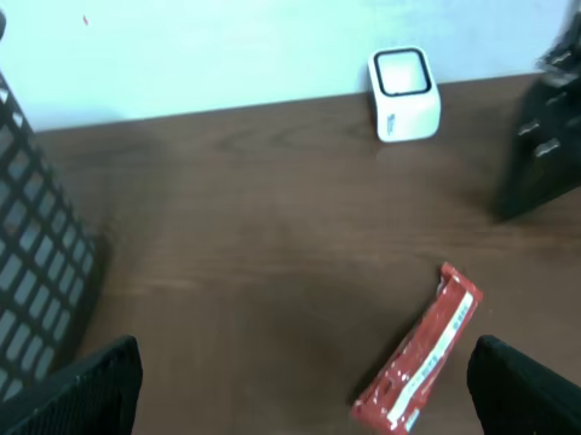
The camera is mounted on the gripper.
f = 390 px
The 3D distance between the point at (504, 94) and the point at (545, 32) comes to 0.111 meters.
Of the point at (504, 94) and the point at (173, 378), the shallower in depth is the point at (173, 378).
Straight-line distance, the point at (383, 315) to the point at (343, 163): 0.233 meters.
The range from the camera to the point at (429, 115) is 0.534 meters.
The 3D distance between the point at (429, 115) and the point at (173, 378) comes to 0.451 meters.
Of the point at (383, 315) and the point at (343, 163), the shallower in depth is the point at (383, 315).
The z-distance from the camera to the point at (545, 32) is 0.594 meters.
